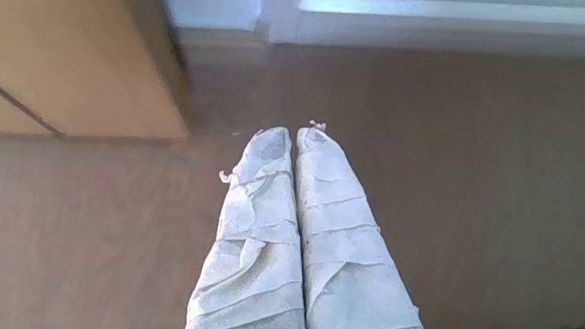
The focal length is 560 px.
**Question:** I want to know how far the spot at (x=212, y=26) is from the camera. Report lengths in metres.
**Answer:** 0.627 m.

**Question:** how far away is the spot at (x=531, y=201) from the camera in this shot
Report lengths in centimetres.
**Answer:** 69.3 cm.

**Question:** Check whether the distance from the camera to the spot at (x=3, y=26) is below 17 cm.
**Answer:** No.

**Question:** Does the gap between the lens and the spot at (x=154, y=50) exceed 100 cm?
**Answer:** No.

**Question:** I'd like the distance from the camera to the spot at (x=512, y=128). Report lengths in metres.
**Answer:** 0.708 m.

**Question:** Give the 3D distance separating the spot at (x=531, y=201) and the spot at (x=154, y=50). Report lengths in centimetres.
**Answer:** 48.9 cm.

